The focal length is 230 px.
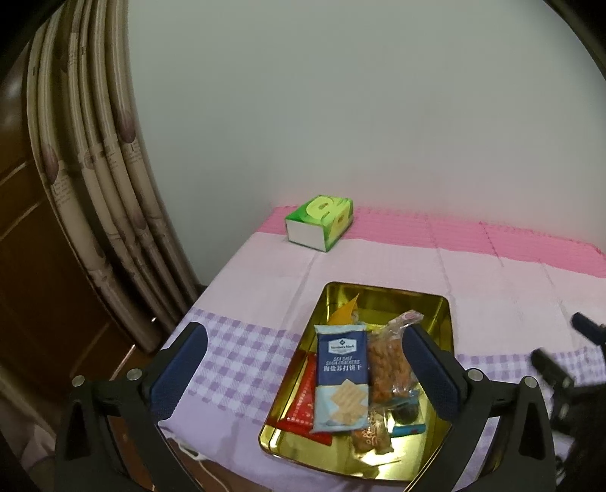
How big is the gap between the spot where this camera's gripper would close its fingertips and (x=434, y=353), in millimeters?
76

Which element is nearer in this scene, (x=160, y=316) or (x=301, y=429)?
(x=301, y=429)

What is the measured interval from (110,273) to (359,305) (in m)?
0.827

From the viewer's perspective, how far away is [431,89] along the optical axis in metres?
0.354

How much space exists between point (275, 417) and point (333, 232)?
0.351 m

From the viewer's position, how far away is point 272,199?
0.659 metres

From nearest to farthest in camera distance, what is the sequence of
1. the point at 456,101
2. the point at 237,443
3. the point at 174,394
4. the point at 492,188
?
1. the point at 174,394
2. the point at 237,443
3. the point at 456,101
4. the point at 492,188

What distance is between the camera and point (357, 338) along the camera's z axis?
230mm

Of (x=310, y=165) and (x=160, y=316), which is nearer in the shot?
(x=310, y=165)

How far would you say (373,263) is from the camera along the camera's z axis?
417 millimetres

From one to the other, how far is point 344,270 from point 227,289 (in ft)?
0.696

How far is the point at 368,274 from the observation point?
396mm

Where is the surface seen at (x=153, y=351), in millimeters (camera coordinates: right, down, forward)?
(-688, 435, 838)

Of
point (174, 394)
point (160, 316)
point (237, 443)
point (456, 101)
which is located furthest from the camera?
point (160, 316)

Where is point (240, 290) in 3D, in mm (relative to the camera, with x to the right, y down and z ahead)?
(-112, 59, 399)

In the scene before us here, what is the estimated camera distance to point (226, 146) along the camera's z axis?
23.39 inches

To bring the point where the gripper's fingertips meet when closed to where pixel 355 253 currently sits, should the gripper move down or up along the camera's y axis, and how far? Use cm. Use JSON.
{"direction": "up", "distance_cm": 4.0}

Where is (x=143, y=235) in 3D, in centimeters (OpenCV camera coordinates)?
(-61.6, -8.0, 74.0)

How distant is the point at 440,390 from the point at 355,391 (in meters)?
0.158

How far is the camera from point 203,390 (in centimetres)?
24.8

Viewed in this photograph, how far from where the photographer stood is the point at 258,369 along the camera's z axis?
0.894 ft

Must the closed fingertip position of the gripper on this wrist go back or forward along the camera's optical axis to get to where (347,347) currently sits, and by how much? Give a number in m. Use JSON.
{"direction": "forward", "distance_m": 0.097}

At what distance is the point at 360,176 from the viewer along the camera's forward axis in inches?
21.32

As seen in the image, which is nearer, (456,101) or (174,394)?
(174,394)

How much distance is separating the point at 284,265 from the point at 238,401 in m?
0.262

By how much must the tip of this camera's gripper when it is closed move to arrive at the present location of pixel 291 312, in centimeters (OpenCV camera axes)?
(-1.9, 5.1, 21.6)

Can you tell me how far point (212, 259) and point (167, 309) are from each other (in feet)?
1.055
